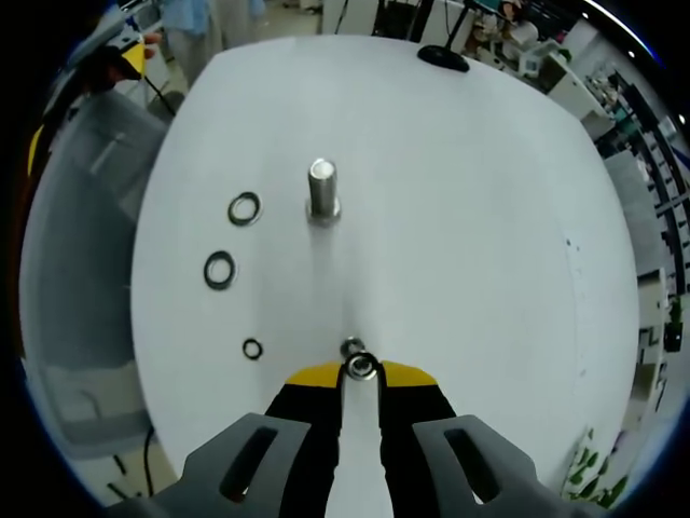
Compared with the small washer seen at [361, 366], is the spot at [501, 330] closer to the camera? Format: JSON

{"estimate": false}

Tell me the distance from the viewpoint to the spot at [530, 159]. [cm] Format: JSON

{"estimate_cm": 25.6}

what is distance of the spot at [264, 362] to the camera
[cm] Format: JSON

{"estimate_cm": 16.6}

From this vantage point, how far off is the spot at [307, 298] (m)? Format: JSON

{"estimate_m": 0.181}

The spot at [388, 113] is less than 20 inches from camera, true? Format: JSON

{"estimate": true}

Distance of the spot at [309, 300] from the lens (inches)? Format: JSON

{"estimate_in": 7.1}

